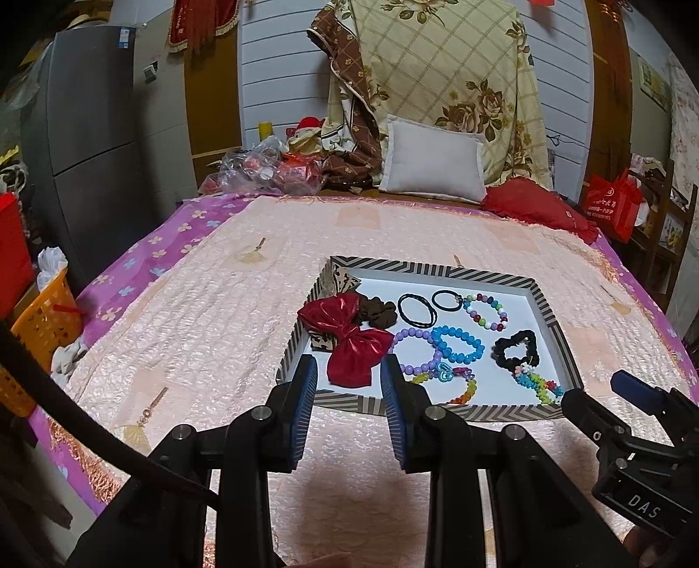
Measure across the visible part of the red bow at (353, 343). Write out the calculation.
Physical size ≈ 10.3 cm
Edge pixels: (331, 296), (371, 379)
Apparent size = √((371 - 331)² + (379 - 296)²) = 92 px
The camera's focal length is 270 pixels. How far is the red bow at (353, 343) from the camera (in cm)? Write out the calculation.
Distance = focal length × physical size / apparent size = 270 × 10.3 / 92 = 30.2 cm
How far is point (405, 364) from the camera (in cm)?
28.7
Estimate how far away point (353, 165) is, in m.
0.90
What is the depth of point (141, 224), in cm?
107.6
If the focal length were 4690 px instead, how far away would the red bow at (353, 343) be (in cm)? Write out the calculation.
Distance = focal length × physical size / apparent size = 4690 × 10.3 / 92 = 525.1 cm
